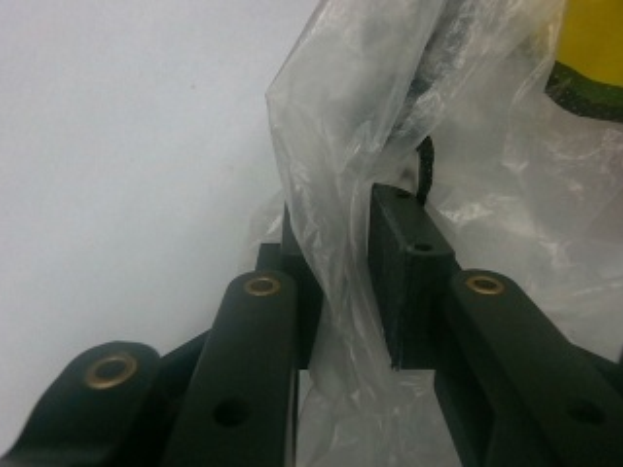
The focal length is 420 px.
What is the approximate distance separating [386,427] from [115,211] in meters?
0.105

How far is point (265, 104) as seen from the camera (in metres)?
0.135

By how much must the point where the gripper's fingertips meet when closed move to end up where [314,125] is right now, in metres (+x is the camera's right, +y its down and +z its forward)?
(-0.011, -0.031, 0.001)

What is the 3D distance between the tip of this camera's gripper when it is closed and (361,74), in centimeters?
4.4

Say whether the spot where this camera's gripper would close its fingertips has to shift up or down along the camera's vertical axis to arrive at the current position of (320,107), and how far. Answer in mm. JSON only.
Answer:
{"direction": "up", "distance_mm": 36}

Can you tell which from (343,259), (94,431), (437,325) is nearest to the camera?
(94,431)

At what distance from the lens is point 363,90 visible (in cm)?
11.0

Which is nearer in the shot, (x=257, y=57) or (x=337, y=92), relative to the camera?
(x=337, y=92)

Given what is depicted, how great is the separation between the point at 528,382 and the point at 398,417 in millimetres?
43

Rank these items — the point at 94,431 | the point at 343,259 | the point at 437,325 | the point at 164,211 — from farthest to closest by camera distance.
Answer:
1. the point at 164,211
2. the point at 343,259
3. the point at 437,325
4. the point at 94,431

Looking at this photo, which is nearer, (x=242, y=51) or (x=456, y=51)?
(x=456, y=51)

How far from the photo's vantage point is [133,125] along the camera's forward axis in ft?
0.479

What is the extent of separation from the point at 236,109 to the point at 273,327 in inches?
3.63

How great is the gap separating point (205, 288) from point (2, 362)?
7.0 cm

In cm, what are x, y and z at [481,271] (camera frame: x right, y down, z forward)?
(3.2, 0.7, 7.8)

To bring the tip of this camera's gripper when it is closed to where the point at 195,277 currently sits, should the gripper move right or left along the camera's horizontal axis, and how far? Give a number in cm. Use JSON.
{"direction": "left", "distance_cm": 4.6}

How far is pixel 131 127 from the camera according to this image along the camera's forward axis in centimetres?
14.6

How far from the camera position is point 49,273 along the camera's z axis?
0.449 ft

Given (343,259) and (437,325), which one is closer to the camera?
(437,325)

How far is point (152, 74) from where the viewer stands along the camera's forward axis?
5.92 inches

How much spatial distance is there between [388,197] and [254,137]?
5.7cm

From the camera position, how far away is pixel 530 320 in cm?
6.5

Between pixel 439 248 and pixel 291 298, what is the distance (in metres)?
0.029

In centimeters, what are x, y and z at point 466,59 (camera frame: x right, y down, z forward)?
(3.9, -4.3, 10.4)

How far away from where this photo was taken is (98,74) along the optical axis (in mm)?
156

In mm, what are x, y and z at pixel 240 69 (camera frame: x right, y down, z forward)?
(-24, -55, 142)

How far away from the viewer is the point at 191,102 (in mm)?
143
